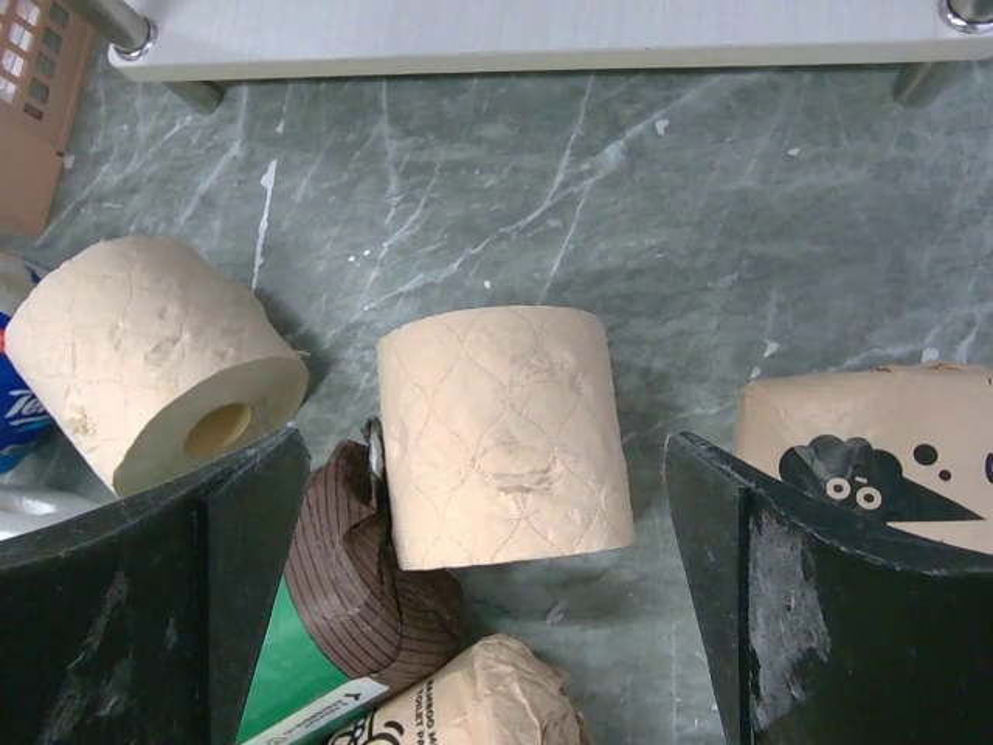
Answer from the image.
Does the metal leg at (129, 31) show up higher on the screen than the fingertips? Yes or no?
Yes.
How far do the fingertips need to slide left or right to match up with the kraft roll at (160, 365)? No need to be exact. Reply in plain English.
The horizontal offset in the image from the tool tip to the kraft roll at (160, 365) is 17 centimetres to the left.
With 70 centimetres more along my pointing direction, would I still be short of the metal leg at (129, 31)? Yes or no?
no
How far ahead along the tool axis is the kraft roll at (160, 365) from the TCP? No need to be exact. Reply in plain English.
Measured along the approach axis, the fingertips are short of the kraft roll at (160, 365) by 10 centimetres.
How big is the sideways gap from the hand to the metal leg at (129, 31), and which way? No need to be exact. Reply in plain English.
The lateral offset of the metal leg at (129, 31) from the gripper fingertips is 23 centimetres to the left.
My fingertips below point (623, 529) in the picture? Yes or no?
No.
